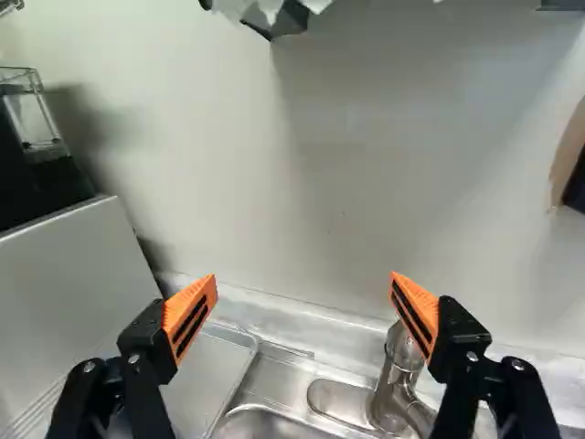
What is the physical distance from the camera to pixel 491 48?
20.5cm

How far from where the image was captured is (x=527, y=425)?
0.248 ft

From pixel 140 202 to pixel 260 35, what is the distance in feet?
1.326

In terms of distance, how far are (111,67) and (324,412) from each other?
663 mm

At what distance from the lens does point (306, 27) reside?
0.243 meters

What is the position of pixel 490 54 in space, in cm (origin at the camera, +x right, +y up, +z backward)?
(18.7, 17.2, -20.7)

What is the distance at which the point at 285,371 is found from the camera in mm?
419

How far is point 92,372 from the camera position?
0.097 metres

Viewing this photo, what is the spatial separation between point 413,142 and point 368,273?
21.1 centimetres

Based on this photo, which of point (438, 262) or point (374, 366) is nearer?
point (438, 262)

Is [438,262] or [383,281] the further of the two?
[383,281]

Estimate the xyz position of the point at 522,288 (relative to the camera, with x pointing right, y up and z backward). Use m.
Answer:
(0.312, -0.084, -0.300)

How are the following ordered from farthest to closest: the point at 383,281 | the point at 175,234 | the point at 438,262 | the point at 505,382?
the point at 175,234
the point at 383,281
the point at 438,262
the point at 505,382

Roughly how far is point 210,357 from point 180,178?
0.361 m

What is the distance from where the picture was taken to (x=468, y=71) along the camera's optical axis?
0.717 ft

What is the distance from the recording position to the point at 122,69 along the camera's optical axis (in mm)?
339

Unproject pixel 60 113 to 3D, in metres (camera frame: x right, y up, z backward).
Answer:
(-0.486, 0.234, -0.425)

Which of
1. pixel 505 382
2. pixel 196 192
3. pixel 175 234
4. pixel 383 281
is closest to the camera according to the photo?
pixel 505 382

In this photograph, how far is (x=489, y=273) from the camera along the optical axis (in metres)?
0.305

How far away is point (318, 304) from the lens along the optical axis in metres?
0.438

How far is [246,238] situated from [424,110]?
33.7 centimetres

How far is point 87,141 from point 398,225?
2.018ft

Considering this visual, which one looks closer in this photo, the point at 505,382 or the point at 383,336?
the point at 505,382
